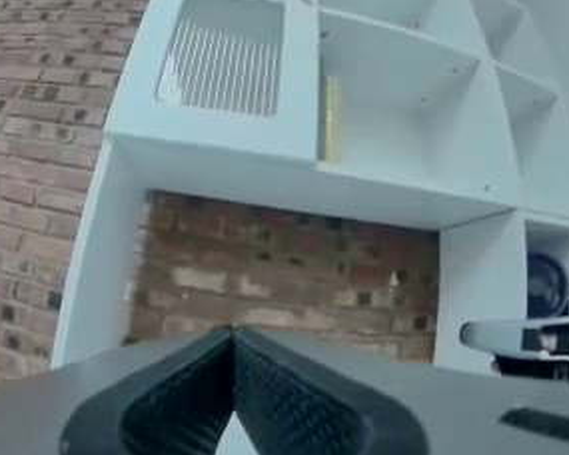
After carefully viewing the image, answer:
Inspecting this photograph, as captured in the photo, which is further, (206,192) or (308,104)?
(206,192)

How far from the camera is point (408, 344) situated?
77.9 cm

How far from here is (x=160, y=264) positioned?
663 mm

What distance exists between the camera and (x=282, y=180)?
1.618ft

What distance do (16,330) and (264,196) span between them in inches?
26.49

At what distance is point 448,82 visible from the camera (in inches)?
25.90

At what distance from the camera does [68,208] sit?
0.623 m

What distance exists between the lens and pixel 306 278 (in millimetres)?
739

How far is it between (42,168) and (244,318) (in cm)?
63.9

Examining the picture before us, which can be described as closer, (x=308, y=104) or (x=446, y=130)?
(x=308, y=104)

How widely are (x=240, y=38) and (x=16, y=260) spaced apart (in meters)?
0.728

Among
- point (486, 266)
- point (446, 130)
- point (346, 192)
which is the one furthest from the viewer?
point (446, 130)

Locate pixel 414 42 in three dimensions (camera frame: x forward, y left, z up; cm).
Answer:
(55.6, -29.1, 37.7)

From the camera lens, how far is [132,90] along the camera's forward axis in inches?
14.81

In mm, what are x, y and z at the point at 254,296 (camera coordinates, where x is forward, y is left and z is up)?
(704, 67, -161)

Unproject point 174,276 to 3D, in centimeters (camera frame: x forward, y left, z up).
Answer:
(66.7, 24.8, -11.8)

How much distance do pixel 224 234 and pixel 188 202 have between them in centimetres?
11.7

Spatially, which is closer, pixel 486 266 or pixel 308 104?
pixel 308 104

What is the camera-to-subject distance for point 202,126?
39.0 cm

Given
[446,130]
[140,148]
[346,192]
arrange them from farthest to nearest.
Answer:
1. [446,130]
2. [346,192]
3. [140,148]

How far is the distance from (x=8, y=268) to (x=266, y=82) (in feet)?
2.435

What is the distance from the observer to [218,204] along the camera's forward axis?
71.4 centimetres

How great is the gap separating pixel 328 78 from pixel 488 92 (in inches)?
13.95
